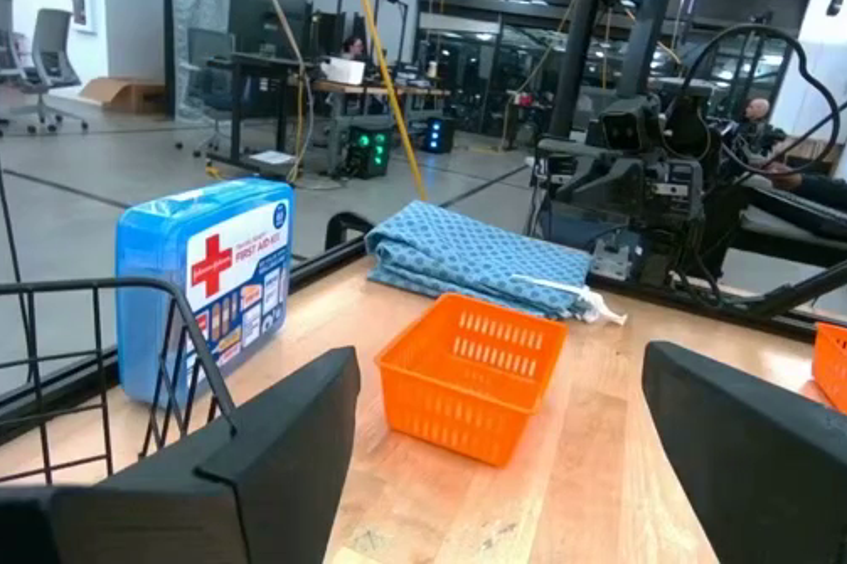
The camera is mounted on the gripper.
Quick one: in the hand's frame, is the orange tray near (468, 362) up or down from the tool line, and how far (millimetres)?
196 down
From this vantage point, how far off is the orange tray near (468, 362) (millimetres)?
496
